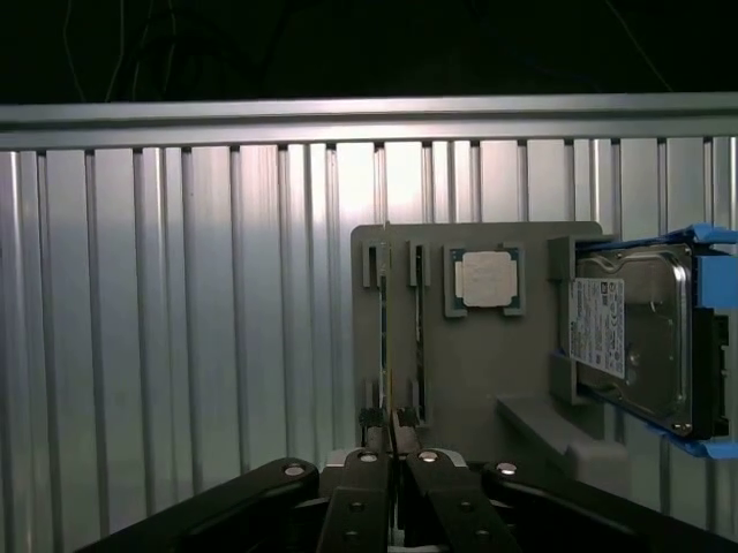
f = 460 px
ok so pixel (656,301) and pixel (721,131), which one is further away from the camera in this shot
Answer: pixel (721,131)
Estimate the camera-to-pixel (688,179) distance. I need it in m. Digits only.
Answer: 0.380
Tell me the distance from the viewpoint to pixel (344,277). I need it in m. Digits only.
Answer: 0.374
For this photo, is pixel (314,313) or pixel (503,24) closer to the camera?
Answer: pixel (314,313)
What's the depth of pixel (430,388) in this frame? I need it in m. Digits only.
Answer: 0.363
